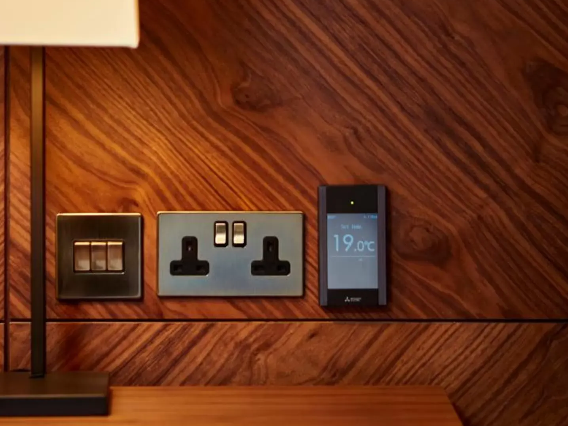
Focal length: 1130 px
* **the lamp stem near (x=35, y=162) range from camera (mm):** 1089
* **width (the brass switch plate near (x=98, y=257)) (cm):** 8.7
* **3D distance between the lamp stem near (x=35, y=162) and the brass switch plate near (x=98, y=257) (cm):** 14.3
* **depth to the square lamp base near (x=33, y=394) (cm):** 104.4
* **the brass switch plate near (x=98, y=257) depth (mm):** 1171
